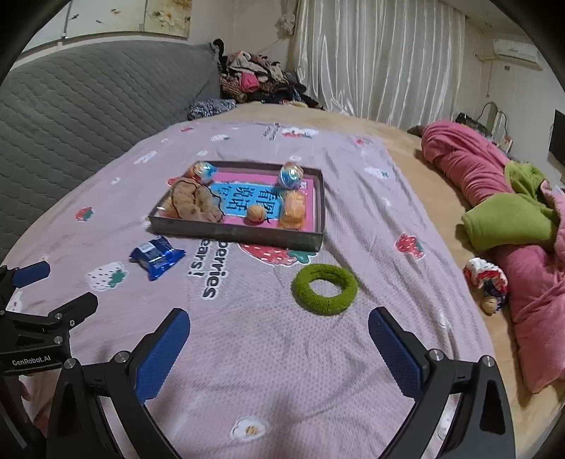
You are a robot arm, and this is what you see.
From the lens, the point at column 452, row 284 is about 277 mm away.
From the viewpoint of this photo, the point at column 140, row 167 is 514 mm away.
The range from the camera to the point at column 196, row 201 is 352 mm.
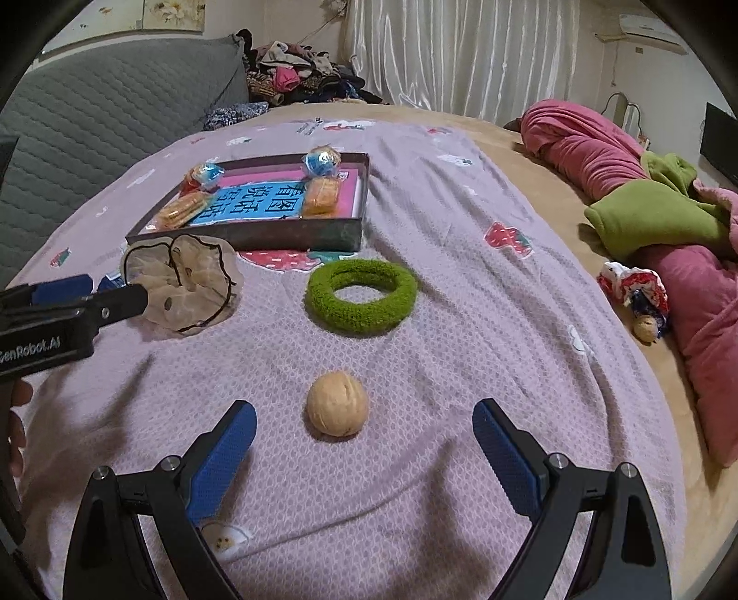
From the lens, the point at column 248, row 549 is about 96 mm away.
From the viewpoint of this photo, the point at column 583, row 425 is 137 mm away.
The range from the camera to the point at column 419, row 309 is 203 mm.
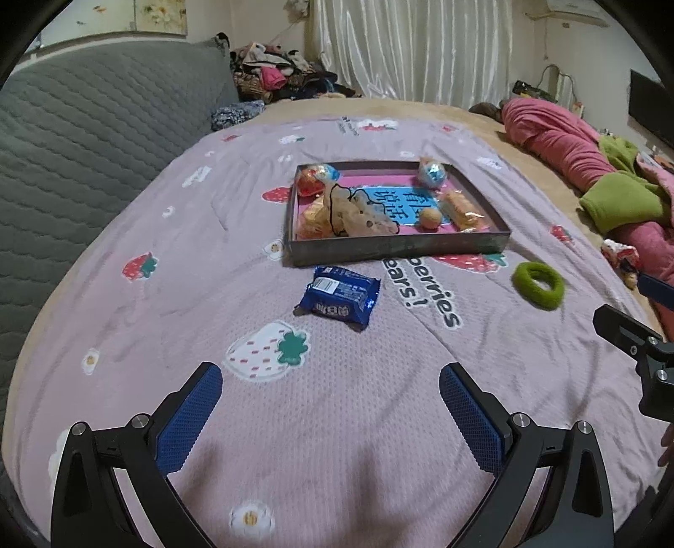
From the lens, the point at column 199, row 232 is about 351 mm away.
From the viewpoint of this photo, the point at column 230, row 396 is 190 mm away.
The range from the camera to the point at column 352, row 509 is 130 mm.
